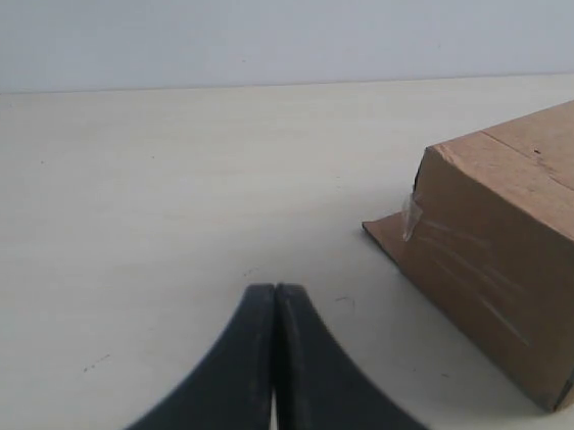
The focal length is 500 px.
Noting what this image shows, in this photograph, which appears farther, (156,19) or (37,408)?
(156,19)

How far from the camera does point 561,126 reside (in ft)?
1.083

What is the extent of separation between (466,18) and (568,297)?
46.0 cm

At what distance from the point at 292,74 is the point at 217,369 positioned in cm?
58.3

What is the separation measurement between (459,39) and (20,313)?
22.24 inches

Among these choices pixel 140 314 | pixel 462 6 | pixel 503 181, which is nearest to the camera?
pixel 503 181

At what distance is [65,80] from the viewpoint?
1.967 ft

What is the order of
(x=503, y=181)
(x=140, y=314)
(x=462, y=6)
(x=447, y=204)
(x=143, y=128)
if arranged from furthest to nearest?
(x=462, y=6) → (x=143, y=128) → (x=140, y=314) → (x=447, y=204) → (x=503, y=181)

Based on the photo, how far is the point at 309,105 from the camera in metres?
0.582

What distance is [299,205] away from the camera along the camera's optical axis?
428mm

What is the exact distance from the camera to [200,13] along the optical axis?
0.561 meters

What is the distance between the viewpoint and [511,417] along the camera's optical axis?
0.923ft

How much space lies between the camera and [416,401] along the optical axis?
0.943 feet

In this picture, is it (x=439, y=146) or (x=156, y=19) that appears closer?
(x=439, y=146)

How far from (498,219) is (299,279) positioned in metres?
0.142

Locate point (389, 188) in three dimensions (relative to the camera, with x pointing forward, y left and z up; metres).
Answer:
(0.449, -0.091, 0.024)

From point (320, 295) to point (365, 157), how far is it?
18.9 cm

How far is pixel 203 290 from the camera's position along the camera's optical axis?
1.154ft

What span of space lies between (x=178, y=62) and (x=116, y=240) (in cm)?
29.1

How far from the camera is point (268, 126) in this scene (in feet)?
1.783

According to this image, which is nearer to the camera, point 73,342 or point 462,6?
point 73,342

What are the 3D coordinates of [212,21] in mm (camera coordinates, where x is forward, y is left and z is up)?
(570, 86, 223)

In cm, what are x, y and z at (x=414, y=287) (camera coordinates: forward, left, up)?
(35.3, -8.7, -5.0)
